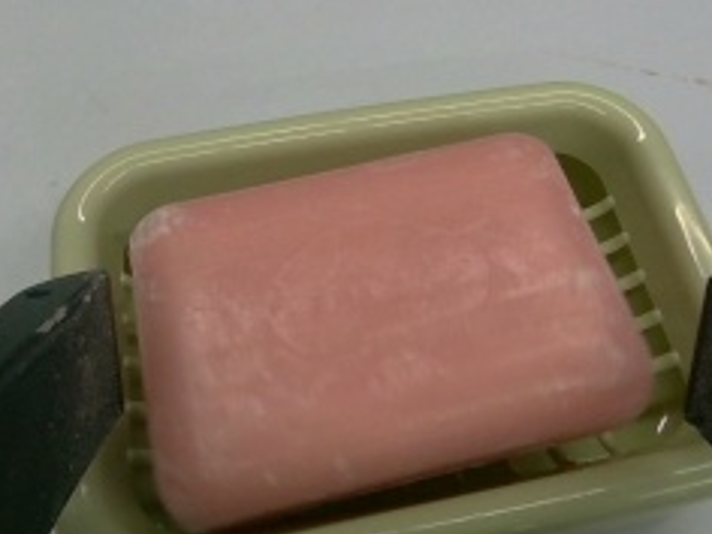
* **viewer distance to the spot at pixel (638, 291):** 132 mm
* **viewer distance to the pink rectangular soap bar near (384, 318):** 100 mm
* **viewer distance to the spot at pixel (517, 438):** 100 mm
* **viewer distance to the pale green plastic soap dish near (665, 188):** 127 mm
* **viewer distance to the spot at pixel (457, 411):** 97 mm
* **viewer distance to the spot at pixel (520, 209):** 109 mm
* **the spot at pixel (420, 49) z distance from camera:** 182 mm
